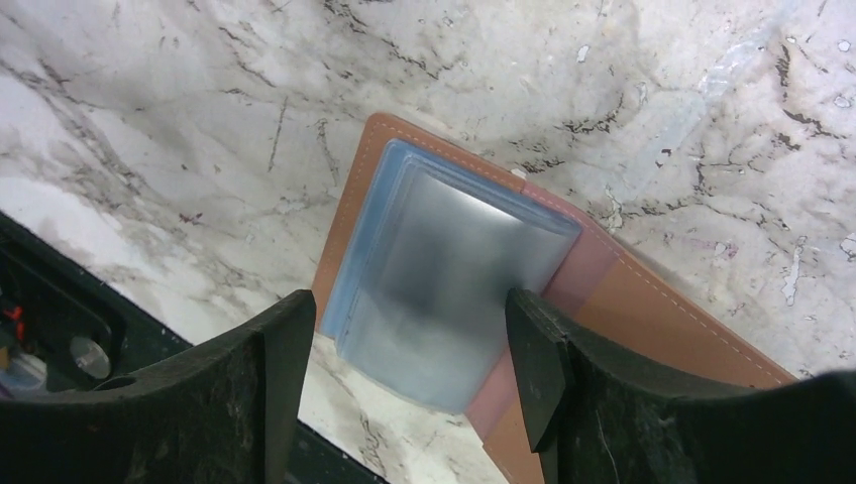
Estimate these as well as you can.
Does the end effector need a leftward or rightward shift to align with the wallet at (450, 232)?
right
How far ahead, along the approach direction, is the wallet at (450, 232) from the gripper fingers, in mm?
17 millimeters
